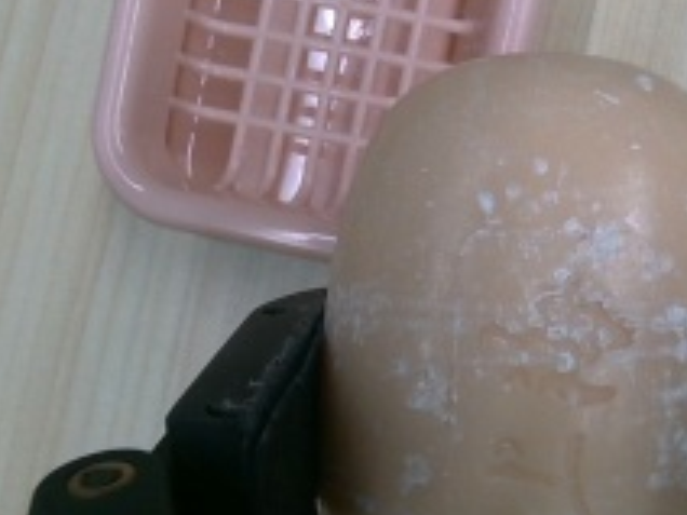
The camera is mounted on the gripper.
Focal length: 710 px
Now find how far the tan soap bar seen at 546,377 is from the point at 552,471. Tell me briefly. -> Roughly 0.4 inches.
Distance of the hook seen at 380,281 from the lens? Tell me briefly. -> I don't see a hook.
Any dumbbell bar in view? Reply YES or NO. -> NO
